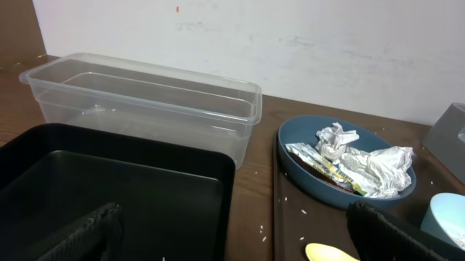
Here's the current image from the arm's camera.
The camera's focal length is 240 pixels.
<question>quick one: does the bowl at pixel (299, 127) have to move left or right to line up with the gripper?
a. left b. right</question>
<answer>a.</answer>
<question>In the photo, do the fingertips sit to the right or to the left of the white tissue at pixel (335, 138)?
a. right b. left</question>
<answer>b.</answer>
<question>do the fingertips undershoot the white tissue when the gripper goes 11cm forward?
a. Yes b. No</question>
<answer>a.</answer>
